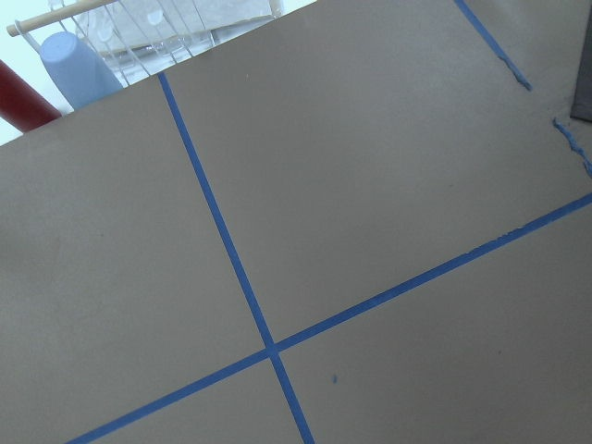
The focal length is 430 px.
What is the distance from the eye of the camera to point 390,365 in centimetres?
43.9

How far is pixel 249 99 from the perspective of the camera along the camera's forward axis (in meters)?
0.560

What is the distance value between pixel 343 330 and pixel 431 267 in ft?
0.382

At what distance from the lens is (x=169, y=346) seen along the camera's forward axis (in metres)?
0.472

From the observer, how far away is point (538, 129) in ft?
1.638

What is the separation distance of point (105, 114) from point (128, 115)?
0.105 feet

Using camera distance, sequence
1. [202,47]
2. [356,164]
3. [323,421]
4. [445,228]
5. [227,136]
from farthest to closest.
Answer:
[202,47], [227,136], [356,164], [445,228], [323,421]

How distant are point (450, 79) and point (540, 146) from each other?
0.441 ft

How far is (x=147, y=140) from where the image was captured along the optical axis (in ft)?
1.836

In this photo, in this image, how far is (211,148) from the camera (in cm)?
54.4

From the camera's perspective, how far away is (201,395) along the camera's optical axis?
1.482 ft

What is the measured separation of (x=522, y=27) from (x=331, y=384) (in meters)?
0.495

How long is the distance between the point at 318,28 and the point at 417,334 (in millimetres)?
415

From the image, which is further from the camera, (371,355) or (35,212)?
(35,212)

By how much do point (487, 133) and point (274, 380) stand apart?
1.214 feet

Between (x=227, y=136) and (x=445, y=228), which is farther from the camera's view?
(x=227, y=136)

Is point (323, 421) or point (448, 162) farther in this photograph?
point (448, 162)

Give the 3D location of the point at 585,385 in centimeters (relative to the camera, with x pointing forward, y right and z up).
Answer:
(41.2, 27.9, -15.5)

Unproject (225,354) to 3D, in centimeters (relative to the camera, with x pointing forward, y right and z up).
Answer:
(46.2, -7.6, -14.0)

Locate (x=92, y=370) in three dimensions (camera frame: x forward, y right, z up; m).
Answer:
(0.474, -0.225, -0.161)

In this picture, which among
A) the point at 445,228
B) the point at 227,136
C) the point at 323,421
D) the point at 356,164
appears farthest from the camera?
the point at 227,136

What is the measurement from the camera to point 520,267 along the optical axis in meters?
0.453

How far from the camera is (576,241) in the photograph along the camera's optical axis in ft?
1.491
